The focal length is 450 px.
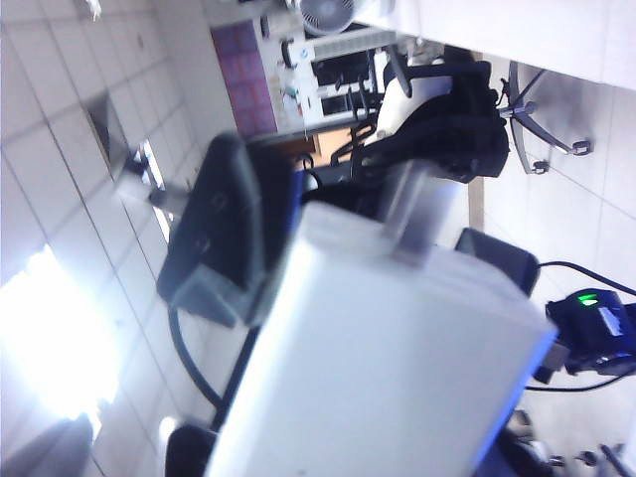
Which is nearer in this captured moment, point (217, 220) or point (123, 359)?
point (217, 220)

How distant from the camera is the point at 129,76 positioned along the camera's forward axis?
4121 millimetres

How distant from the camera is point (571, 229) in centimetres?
189.1

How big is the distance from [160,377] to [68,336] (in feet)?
3.843

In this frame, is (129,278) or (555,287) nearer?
(555,287)

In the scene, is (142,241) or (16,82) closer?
(16,82)

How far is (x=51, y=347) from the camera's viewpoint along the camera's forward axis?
2594 mm

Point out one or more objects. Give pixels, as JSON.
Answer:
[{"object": "grey metal prong", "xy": [412, 213]}]

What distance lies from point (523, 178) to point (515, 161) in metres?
0.107

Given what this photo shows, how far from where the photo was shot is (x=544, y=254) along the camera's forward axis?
2.159 meters

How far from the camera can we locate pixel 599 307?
0.392 m

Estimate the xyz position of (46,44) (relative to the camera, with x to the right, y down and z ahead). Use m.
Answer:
(-1.845, -1.283, 3.008)

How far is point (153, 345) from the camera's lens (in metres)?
3.730

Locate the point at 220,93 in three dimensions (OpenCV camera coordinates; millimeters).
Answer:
(-1215, -1680, 5318)

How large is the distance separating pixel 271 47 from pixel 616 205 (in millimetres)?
4273

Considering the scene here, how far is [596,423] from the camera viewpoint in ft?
6.783

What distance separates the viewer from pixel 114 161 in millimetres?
3654

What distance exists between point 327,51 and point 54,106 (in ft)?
6.242
